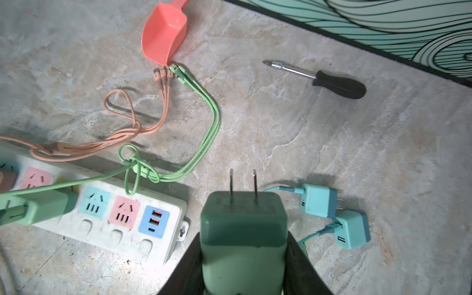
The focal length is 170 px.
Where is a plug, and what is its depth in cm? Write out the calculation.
Location: (318, 200)
Edges: (316, 215), (321, 186)
Size in the image = √((321 - 316)² + (215 - 186)²) = 29 px
Physical size ≈ 4.0 cm
Depth = focal length · physical size / size in the image = 170 · 4.0 / 29 = 23.4 cm
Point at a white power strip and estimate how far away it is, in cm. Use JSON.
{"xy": [136, 225], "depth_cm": 22.3}
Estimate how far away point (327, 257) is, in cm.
25.7
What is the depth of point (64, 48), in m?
0.277
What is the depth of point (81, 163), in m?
0.257
